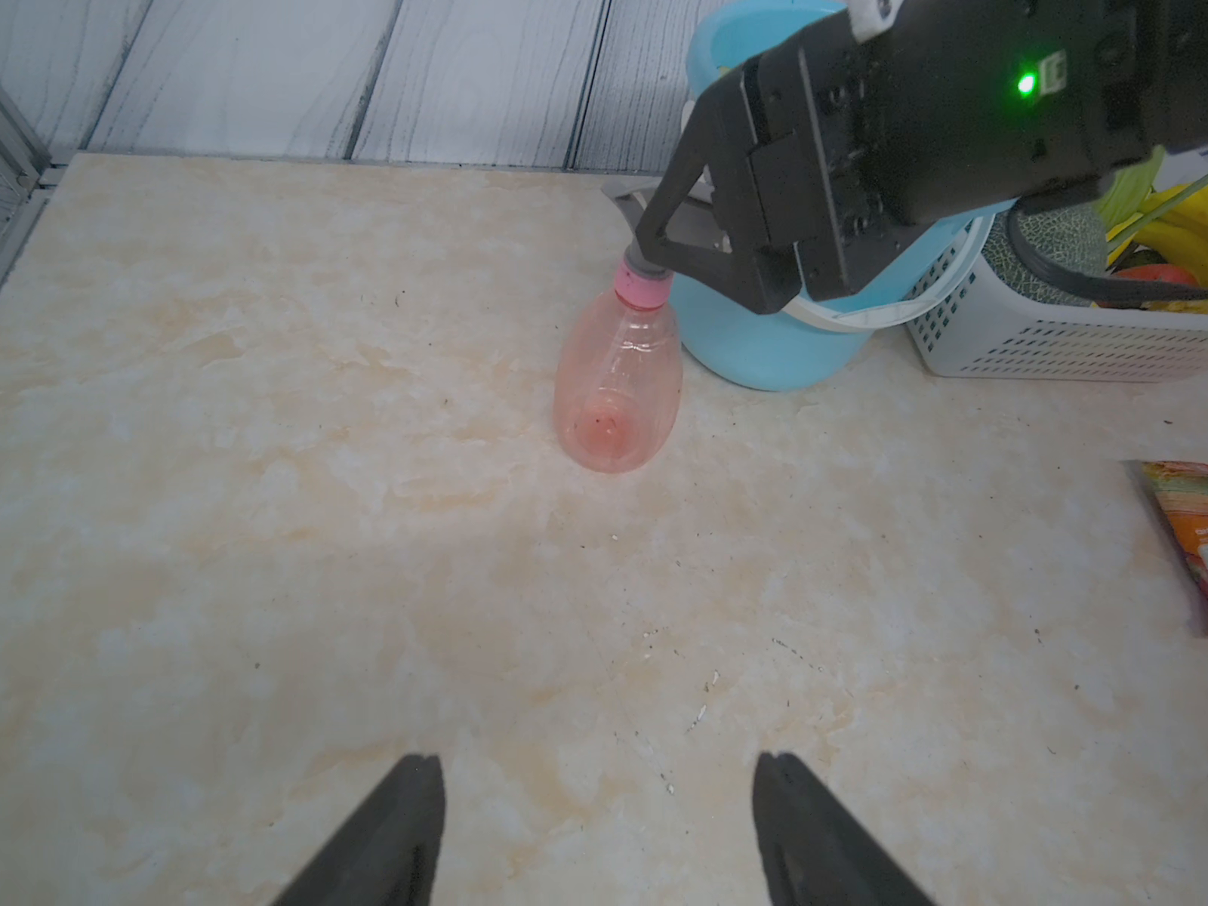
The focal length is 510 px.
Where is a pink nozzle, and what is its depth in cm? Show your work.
Position in the image: (639, 291)
Endpoints: (614, 279), (668, 294)
Apparent size = sqrt((668 - 614)^2 + (294 - 279)^2) = 56 px
Real size ≈ 2.8 cm
Distance from the camera = focal length * real size / apparent size = 510 * 2.8 / 56 = 25.5 cm
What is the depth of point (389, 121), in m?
0.480
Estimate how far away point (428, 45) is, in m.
0.442
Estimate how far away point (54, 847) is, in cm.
22.7
